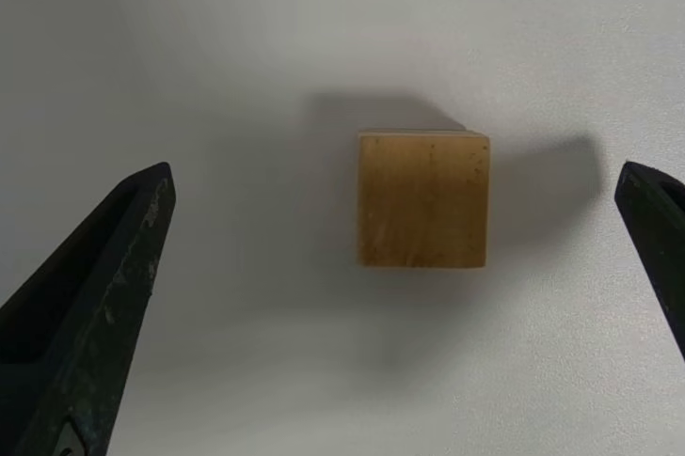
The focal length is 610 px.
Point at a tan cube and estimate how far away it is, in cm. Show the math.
Position in the image: (424, 198)
Edge pixels: (424, 130), (424, 267)
Apparent span = 267 − 130 = 137 px
Physical span ≈ 2.7 cm
Distance = focal length × physical span / apparent span = 610 × 2.7 / 137 = 12.0 cm
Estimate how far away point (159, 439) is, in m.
0.155
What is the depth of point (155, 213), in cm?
11.1
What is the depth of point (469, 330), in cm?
14.8
